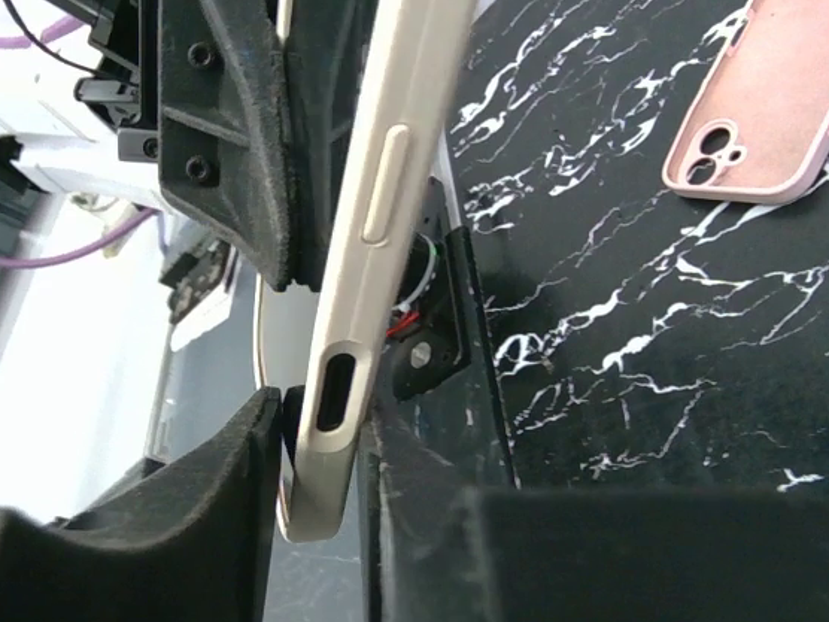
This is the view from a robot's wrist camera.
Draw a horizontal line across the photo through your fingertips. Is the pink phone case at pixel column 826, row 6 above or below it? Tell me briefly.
In the photo, the pink phone case at pixel column 826, row 6 is above the fingertips.

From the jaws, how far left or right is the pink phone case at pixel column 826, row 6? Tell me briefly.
From here, 24.9 centimeters right.

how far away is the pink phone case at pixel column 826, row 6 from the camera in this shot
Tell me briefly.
32.0 centimeters.

